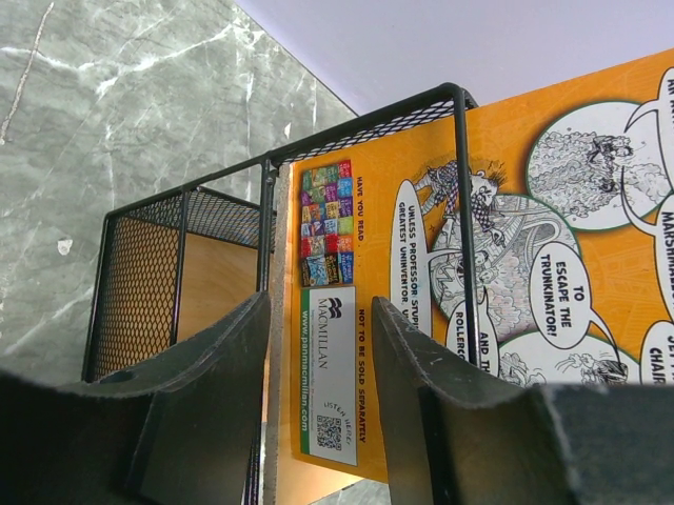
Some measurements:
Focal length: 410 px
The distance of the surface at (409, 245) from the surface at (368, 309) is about 3 centimeters.
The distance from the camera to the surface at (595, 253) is 10 centimeters.
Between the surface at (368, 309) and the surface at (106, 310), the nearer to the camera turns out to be the surface at (368, 309).
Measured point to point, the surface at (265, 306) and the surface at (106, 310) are 16 centimeters apart.
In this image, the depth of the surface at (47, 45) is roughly 26 centimeters.
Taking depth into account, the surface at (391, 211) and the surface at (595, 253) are 7 centimeters apart.
